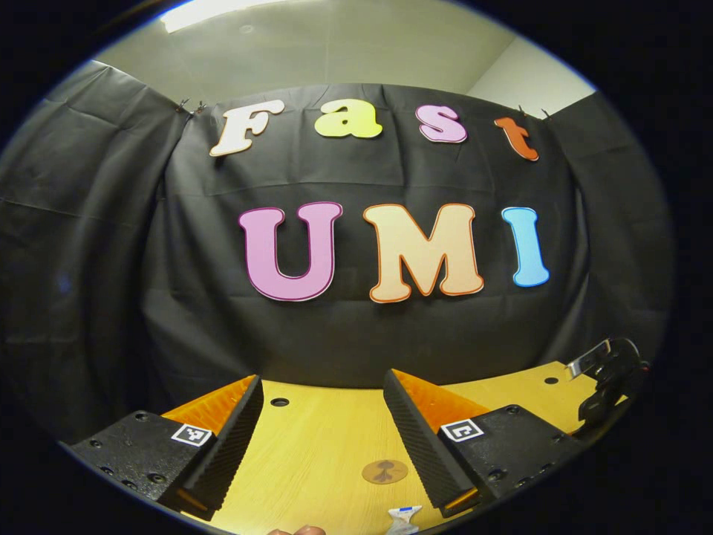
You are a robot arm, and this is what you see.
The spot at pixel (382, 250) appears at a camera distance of 64 cm.
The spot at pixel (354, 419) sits 45 cm from the camera.
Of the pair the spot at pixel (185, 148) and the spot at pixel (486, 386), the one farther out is the spot at pixel (185, 148).
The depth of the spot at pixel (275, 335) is 62 cm.
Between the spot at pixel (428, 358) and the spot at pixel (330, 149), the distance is 79 cm.
